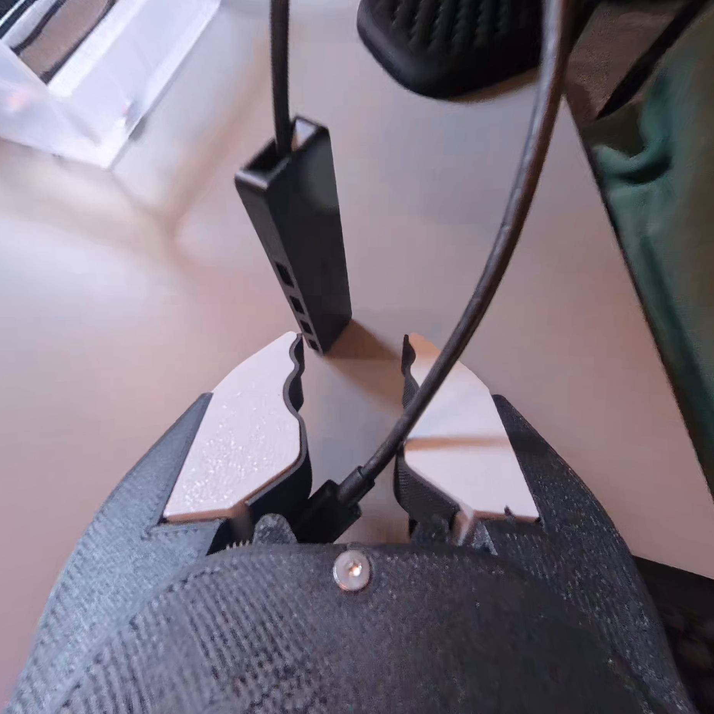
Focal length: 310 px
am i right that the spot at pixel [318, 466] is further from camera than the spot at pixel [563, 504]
Yes.

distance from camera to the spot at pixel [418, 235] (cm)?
20.9 cm.

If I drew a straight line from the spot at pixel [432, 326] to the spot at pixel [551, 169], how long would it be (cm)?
16.0 cm.

